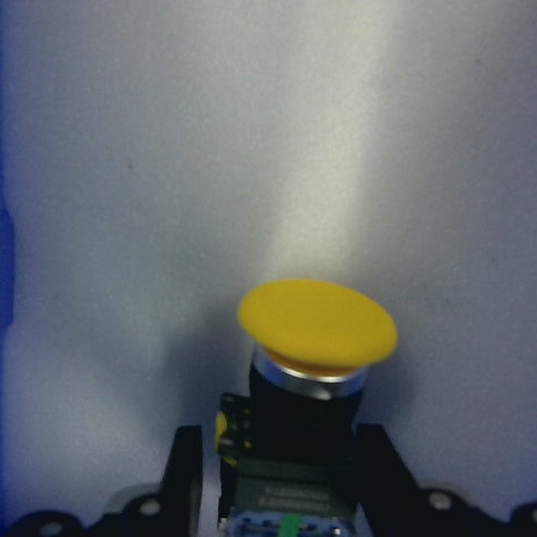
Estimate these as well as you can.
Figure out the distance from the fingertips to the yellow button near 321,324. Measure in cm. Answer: 5.6 centimeters
